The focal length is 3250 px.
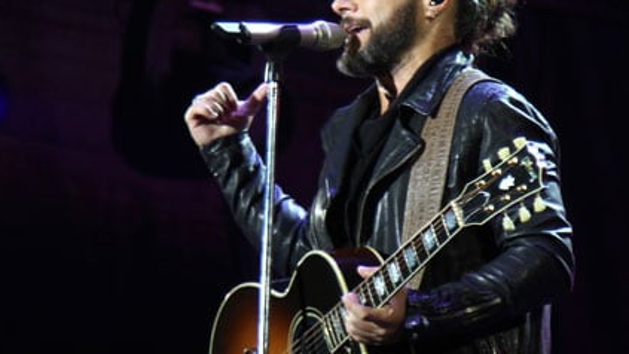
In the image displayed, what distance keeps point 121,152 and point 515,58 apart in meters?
2.14

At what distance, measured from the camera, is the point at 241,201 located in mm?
7860

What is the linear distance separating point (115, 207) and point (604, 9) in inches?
115

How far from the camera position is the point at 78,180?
1488 centimetres

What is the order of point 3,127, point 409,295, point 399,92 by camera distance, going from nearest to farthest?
point 409,295
point 399,92
point 3,127

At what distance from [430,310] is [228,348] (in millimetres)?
1529

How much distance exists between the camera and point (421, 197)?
6.77m

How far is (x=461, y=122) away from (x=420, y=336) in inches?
30.0

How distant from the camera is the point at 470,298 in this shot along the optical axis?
6.24 m

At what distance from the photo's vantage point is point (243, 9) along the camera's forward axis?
1519cm

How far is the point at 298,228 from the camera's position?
7.83 m

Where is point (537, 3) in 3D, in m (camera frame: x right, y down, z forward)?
(1.09, -0.85, 15.93)

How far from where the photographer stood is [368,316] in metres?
6.09

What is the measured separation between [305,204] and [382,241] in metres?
8.48

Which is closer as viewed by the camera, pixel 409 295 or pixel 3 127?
pixel 409 295

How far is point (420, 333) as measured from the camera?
6195 mm

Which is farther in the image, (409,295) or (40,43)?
(40,43)

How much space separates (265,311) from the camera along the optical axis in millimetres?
6423

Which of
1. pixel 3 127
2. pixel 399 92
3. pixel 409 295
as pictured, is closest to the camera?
pixel 409 295

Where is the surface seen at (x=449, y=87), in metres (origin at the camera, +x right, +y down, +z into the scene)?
(0.29, -0.20, 7.08)

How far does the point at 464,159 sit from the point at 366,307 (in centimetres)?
72

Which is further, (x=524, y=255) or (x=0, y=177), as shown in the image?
(x=0, y=177)

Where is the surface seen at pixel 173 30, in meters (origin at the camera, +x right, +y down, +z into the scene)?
(-0.63, -0.65, 14.52)
